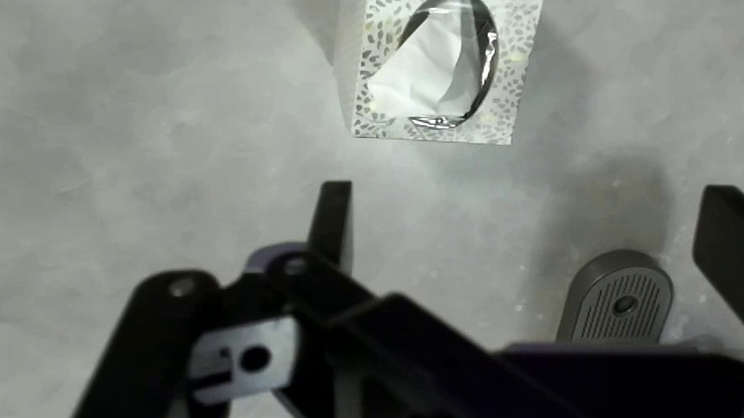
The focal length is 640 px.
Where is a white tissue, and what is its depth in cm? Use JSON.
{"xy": [424, 84], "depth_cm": 37.4}
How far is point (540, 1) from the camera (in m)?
0.402
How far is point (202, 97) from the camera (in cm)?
52.1
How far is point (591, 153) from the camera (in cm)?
61.5
